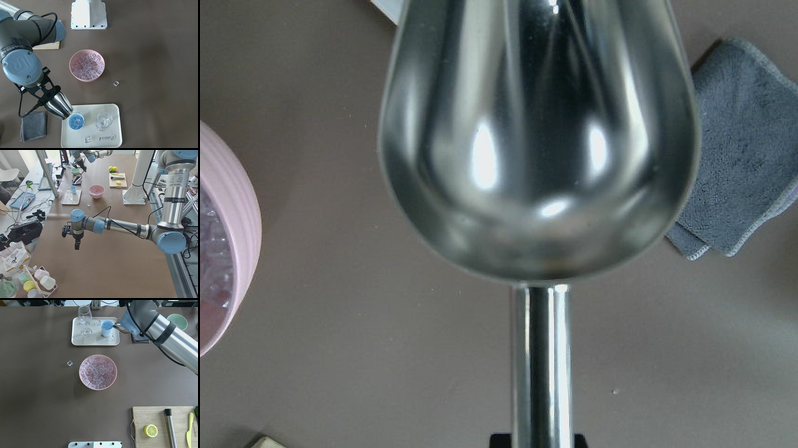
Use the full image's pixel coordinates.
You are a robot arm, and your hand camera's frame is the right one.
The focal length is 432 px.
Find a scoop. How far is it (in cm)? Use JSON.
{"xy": [537, 141], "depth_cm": 13.1}
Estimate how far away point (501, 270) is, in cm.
12.6
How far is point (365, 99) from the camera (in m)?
0.31
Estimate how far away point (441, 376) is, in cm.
39.6
